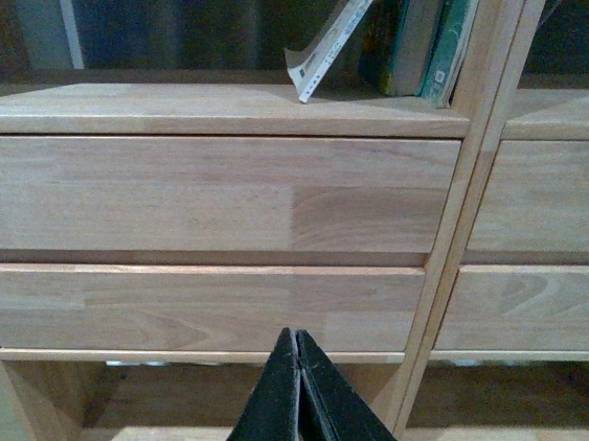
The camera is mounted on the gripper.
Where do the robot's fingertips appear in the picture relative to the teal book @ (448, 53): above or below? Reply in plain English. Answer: The robot's fingertips appear below the teal book @ (448, 53) in the picture.
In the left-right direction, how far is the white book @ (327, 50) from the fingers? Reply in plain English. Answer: 68 millimeters to the right, roughly.
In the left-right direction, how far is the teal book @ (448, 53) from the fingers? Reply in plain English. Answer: 189 millimeters to the right, roughly.
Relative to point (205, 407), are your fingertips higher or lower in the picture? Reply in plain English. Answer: In the picture, the fingertips appear higher than point (205, 407).
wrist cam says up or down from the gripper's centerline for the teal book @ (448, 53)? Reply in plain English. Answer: It has to go up to point at the teal book @ (448, 53).
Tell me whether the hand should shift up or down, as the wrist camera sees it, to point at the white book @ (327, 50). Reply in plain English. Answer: Up, in the image.
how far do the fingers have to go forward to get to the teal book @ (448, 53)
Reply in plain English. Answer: Something like 389 millimeters.
